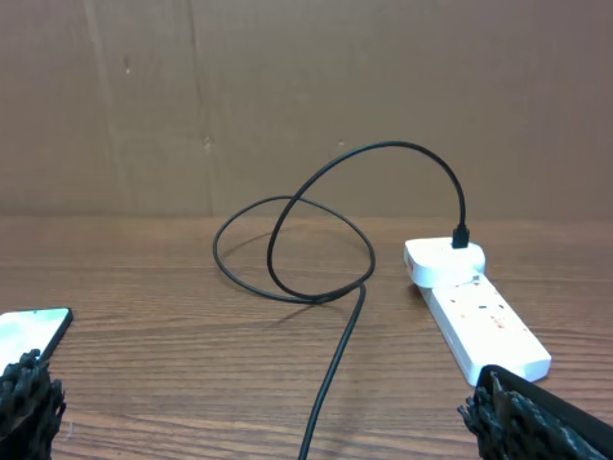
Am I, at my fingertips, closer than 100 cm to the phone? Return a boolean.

True

